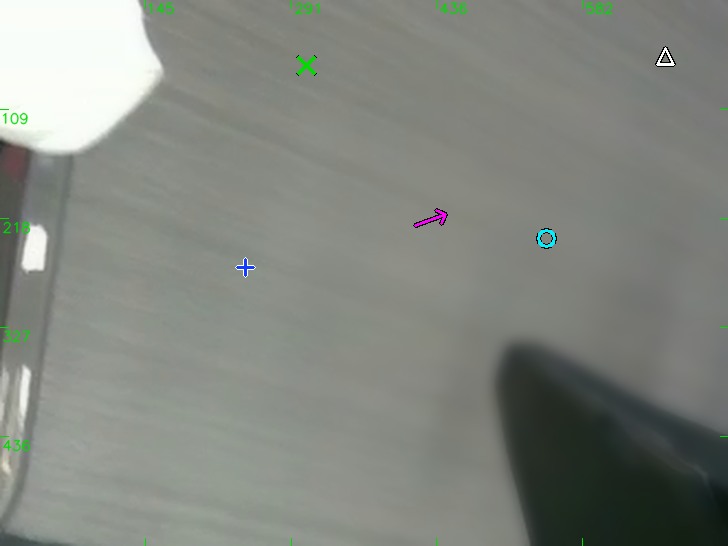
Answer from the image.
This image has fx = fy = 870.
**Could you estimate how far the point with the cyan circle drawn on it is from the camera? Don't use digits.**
fifty-six centimetres

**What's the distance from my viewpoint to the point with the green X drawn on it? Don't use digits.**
forty-seven centimetres

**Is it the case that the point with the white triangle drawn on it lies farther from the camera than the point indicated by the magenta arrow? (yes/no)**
yes

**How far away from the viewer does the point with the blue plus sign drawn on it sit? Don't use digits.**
forty-five centimetres

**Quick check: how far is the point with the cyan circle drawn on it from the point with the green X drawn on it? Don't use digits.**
twenty centimetres

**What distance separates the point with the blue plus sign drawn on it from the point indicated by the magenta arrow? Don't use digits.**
thirteen centimetres

